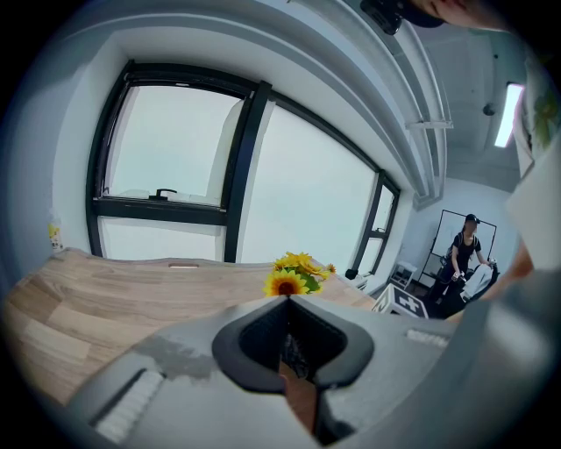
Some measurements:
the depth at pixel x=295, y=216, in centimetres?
Looks like 104.1cm.

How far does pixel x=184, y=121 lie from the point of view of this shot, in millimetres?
Roughly 534mm.

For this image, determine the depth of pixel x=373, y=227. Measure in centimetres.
Its depth is about 172.3cm.

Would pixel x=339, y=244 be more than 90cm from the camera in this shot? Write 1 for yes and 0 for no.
1

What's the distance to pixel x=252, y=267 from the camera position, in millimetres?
554mm from the camera.

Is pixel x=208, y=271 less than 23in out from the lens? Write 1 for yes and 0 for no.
1

